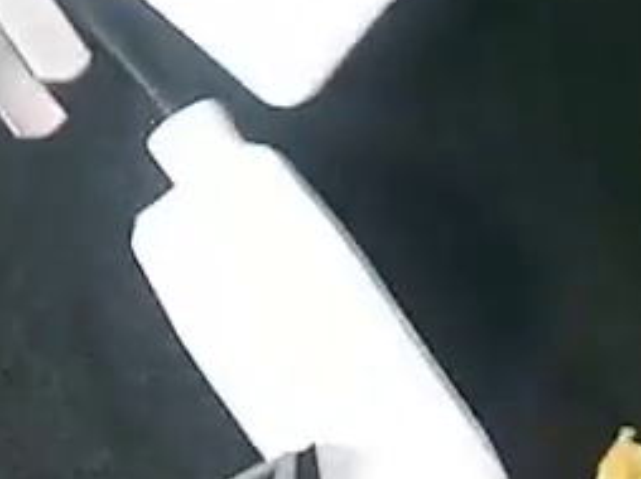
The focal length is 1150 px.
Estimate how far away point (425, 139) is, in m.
0.144
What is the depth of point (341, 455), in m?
0.124
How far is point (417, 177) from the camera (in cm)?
14.5
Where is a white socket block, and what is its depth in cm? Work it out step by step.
Position in the image: (309, 354)
Endpoints: (218, 395), (382, 280)
Span in the image = sqrt((382 - 218)**2 + (395 - 280)**2) = 200 px
True span ~ 2.3 cm
Depth = focal length * true span / span in the image = 1150 * 2.3 / 200 = 13.2 cm
